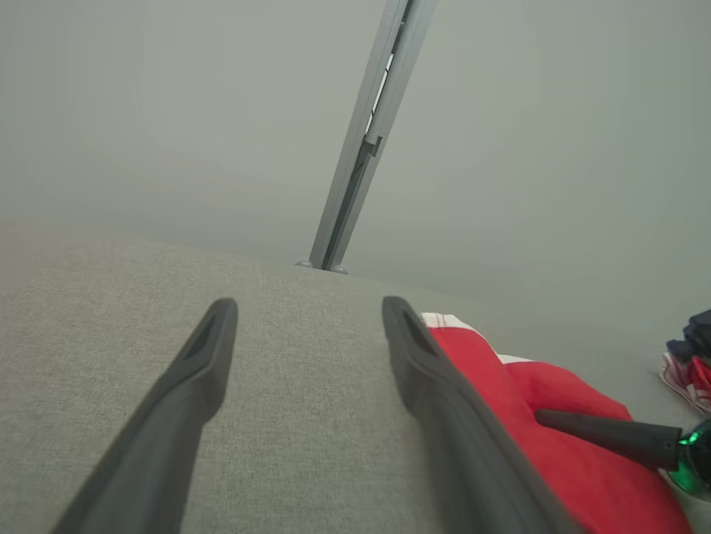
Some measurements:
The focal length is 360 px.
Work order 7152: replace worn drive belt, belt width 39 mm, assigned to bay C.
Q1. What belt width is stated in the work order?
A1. The stated belt width is 39 mm.

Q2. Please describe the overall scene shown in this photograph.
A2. The view looks between two dark gripper fingers across a greyish, fabric-like surface towards a plain pale wall. A bright red cloth item with white edging lies on the right, where a dark, rod-like object with a green light at its base reaches over it. A slanted metal upright stands in the background.

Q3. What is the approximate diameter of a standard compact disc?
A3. A standard compact disc is approximately 12 centimetres in diameter.

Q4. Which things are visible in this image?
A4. The image shows two gripper fingers, a red and white cloth item, a dark rod-like object with a green light, a metal upright, a grey surface, a plain wall and a dark and red bundle at the right edge.

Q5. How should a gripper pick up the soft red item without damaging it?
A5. Pinch a fold gently and lift slowly.

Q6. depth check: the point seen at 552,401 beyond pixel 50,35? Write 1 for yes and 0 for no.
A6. 0

